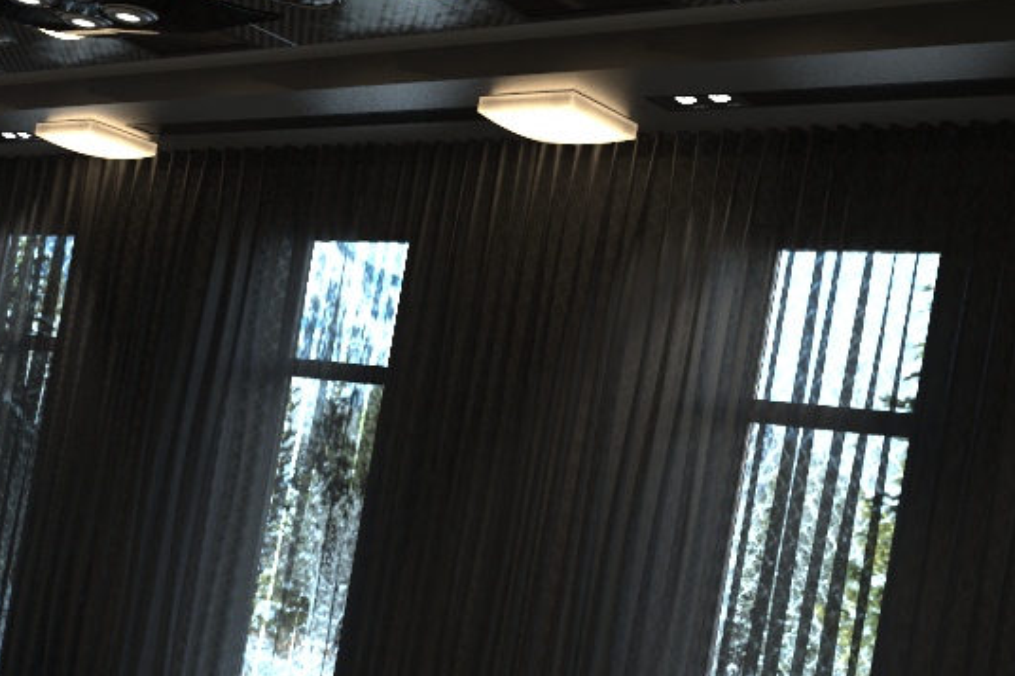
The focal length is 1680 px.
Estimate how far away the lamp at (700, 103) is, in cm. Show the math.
Edges: (650, 98), (746, 98)
Physical span ≈ 39.1 cm
Span in the image = 746 - 650 = 96 px
Distance = focal length · physical span / span in the image = 1680 · 39.1 / 96 = 684.2 cm
